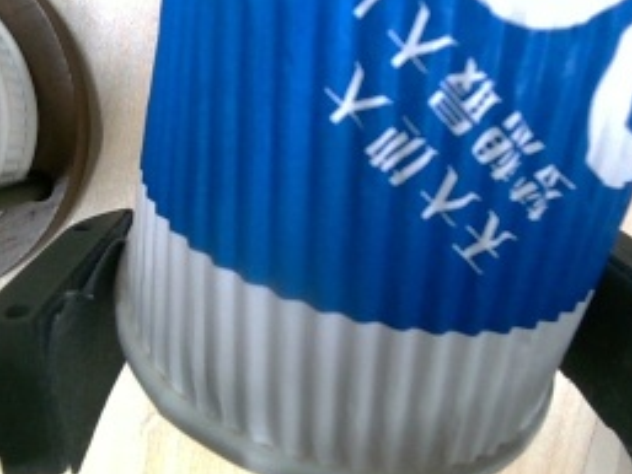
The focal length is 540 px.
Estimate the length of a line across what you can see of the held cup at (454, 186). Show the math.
Actual size ≈ 4.9 cm
Endpoints: (146, 141), (623, 212)
Size in pixels = √((623 - 146)² + (212 - 141)²) = 482 px
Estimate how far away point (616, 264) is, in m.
0.069
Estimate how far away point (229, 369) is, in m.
0.053
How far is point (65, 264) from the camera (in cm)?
7.2
